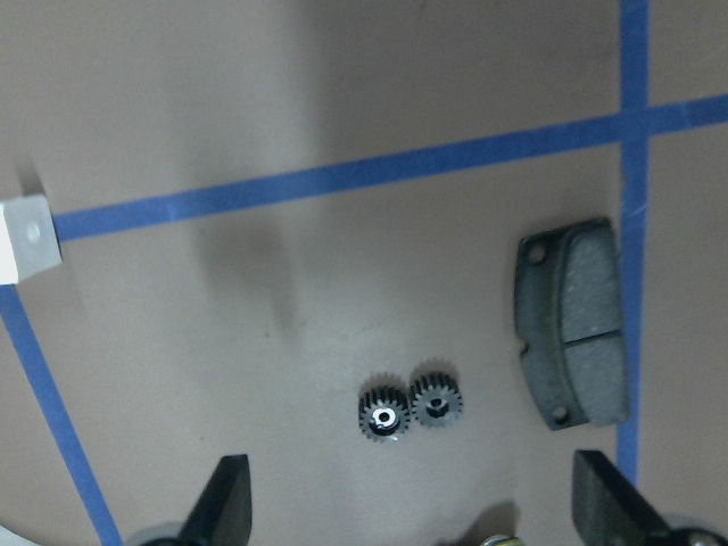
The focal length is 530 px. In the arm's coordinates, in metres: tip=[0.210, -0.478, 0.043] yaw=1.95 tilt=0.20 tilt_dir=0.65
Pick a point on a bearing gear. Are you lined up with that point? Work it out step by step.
Bearing gear: at (436, 402)
Where the gripper would land: (388, 366)
Gap right in the picture ~ 0.020 m
Gap up in the picture ~ -0.015 m
Picture right, in the arm's axes = (cos(yaw), sin(yaw)) = (cos(1.95), sin(1.95)) = (-0.370, 0.929)
Picture up, in the arm's axes = (-sin(yaw), cos(yaw)) = (-0.929, -0.370)
Move = gap right * picture right + gap up * picture up = 0.020 * (-0.370, 0.929) + (-0.015) * (-0.929, -0.370) = (0.007, 0.024) m
New position = tip + move = (0.210, -0.478) + (0.007, 0.024) = (0.217, -0.454) m
Distance to move = sqrt(0.007**2 + 0.024**2) = 0.025 m
Lined up (within 0.02 m)? 0.025 >= 0.02, so no
